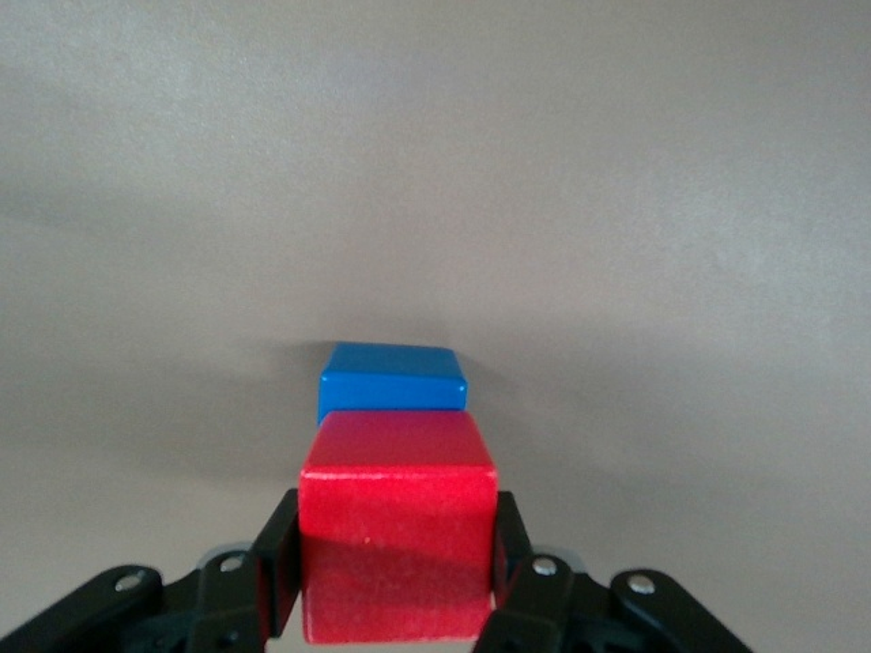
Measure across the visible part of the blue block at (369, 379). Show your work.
Real size ≈ 4.8 cm
Edges: (319, 384), (460, 371)
Size in the image = √((460 − 319)² + (384 − 371)²) = 142 px
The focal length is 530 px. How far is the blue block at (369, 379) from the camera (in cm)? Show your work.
Depth = focal length × real size ÷ size in the image = 530 × 4.8 ÷ 142 = 17.9 cm
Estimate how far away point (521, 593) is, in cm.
10.5
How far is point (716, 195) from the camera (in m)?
0.217
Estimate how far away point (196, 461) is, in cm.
21.9
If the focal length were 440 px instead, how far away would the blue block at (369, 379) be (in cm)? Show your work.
Depth = focal length × real size ÷ size in the image = 440 × 4.8 ÷ 142 = 14.9 cm
